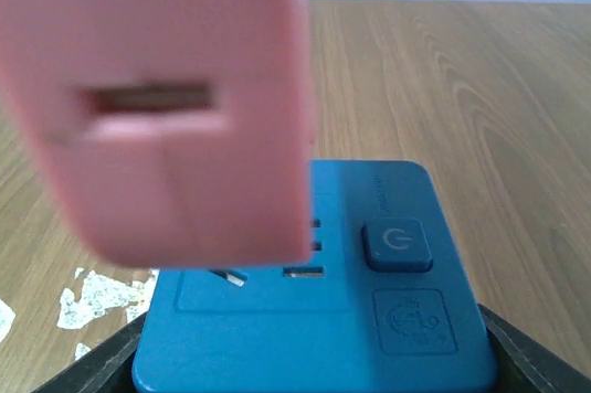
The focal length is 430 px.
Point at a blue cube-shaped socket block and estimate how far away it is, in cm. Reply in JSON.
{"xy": [333, 351], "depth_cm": 6.7}
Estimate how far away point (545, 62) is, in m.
0.387
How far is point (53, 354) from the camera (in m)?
0.163
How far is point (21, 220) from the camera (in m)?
0.218
